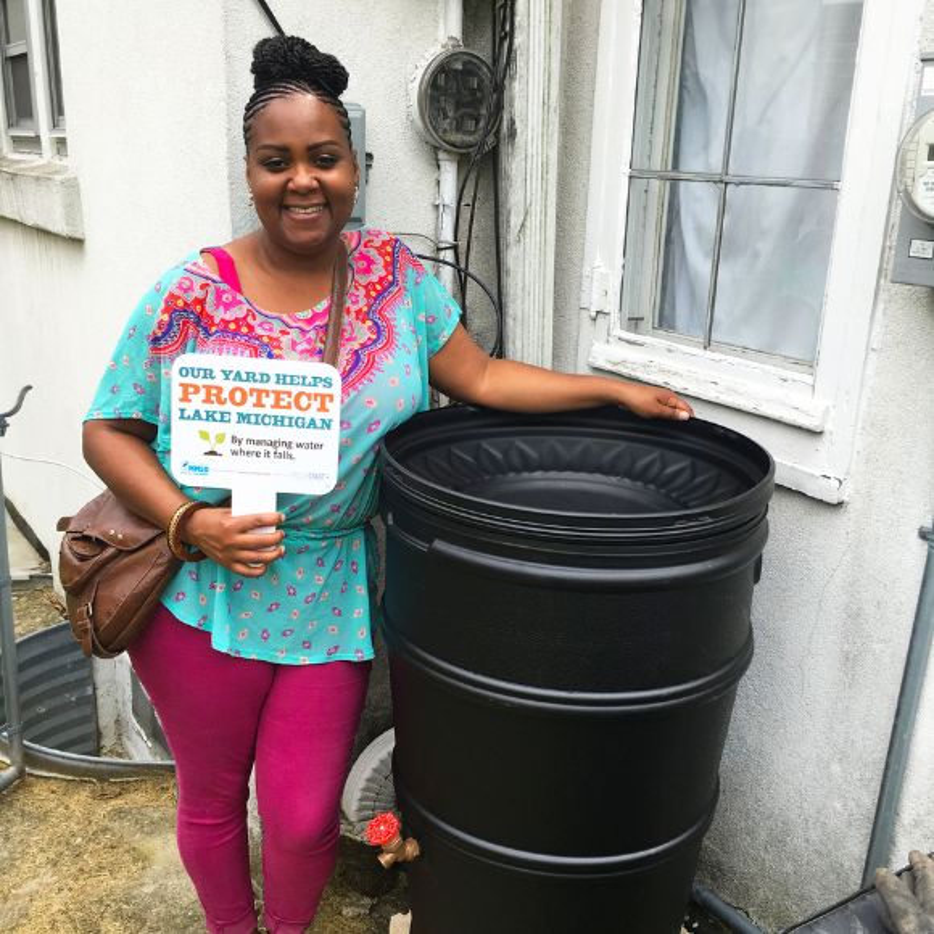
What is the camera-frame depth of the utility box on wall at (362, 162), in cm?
218.8
